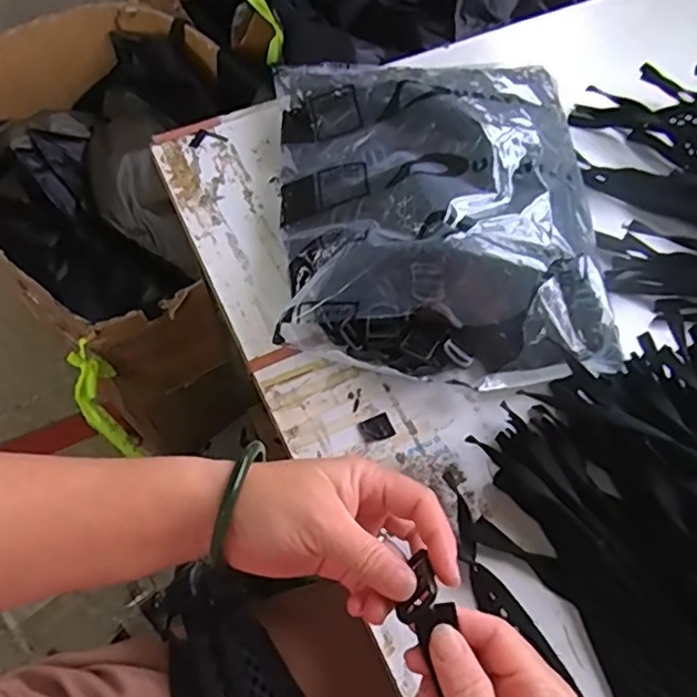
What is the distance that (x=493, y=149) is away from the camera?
1.635 feet

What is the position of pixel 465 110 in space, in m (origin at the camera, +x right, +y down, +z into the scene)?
(0.100, -0.205, 0.535)

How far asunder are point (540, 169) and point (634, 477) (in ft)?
0.800

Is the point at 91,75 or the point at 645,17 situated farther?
the point at 91,75

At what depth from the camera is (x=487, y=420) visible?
48.0 cm

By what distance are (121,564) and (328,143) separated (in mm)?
390

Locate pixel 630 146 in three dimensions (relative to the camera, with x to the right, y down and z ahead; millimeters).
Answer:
(278, -199, 614)

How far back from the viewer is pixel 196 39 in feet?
3.326

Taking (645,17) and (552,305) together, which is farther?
(645,17)

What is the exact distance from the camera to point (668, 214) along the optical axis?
1.854 ft

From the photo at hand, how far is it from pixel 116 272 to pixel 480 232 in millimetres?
740

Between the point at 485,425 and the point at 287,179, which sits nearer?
the point at 485,425

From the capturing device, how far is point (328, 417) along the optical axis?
1.567ft

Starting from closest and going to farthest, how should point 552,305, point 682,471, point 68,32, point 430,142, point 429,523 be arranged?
1. point 429,523
2. point 682,471
3. point 552,305
4. point 430,142
5. point 68,32

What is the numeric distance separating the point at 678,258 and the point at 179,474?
43.4cm

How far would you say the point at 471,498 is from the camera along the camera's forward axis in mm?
453

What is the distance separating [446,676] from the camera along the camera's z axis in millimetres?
299

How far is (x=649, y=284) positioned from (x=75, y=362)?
65.4 centimetres

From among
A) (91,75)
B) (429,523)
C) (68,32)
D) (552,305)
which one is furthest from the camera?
(91,75)

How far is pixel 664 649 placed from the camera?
0.386 meters

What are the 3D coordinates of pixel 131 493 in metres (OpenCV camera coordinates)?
(-0.114, 0.076, 0.326)

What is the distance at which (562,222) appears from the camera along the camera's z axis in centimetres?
47.6

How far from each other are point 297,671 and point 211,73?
3.026 feet
